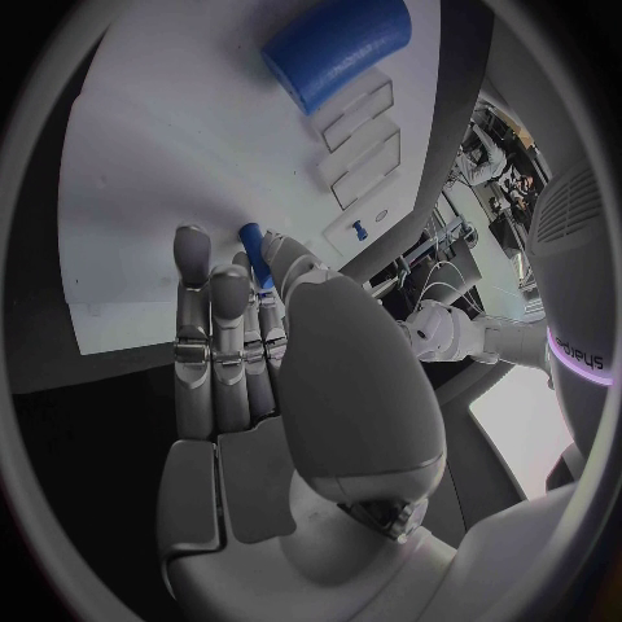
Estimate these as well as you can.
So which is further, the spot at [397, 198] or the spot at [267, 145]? The spot at [397, 198]
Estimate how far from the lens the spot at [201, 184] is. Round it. About 8cm
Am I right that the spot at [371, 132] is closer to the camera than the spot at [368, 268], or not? Yes
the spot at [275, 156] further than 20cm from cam No
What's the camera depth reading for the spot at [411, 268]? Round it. About 135cm
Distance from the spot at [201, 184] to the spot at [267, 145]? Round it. About 4cm
